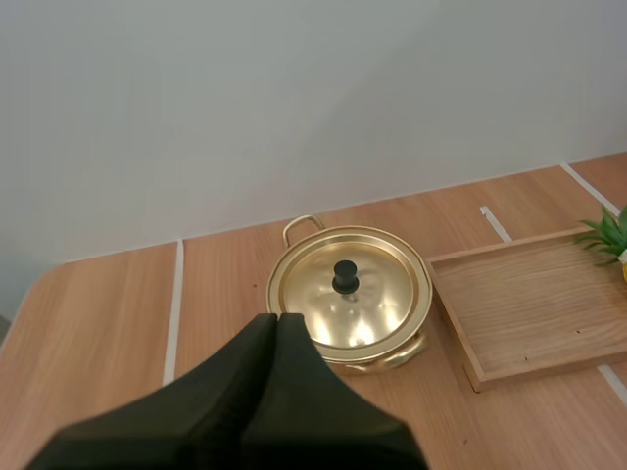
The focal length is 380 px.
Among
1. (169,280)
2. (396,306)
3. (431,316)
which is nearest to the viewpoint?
(396,306)

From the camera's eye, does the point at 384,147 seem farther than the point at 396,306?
Yes

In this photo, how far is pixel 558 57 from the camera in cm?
47.4

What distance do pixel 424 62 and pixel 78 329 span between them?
0.539 meters

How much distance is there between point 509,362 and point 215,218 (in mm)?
417

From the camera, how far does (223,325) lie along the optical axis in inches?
18.16

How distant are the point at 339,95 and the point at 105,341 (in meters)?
0.413

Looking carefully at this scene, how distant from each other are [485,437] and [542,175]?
1.370 feet

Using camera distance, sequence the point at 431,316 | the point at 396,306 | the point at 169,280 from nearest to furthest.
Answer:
the point at 396,306 → the point at 431,316 → the point at 169,280

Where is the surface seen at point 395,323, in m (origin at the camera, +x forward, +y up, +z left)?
(0.361, -0.085, -0.071)

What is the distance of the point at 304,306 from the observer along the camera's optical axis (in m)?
0.384

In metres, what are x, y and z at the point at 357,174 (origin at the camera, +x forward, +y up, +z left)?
(0.548, 0.085, -0.053)

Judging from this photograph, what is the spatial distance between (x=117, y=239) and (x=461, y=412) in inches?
19.64

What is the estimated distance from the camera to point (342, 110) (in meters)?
0.474

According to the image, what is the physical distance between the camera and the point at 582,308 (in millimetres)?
417

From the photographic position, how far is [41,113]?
0.409 m

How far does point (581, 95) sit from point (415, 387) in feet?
1.500

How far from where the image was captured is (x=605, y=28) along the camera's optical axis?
46.0 centimetres

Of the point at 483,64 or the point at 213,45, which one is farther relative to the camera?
the point at 483,64

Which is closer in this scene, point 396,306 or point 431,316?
point 396,306

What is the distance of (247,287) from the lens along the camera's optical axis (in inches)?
19.64

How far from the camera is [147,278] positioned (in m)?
0.527

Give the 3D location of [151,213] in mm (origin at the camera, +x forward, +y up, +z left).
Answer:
(532, 28, 237)
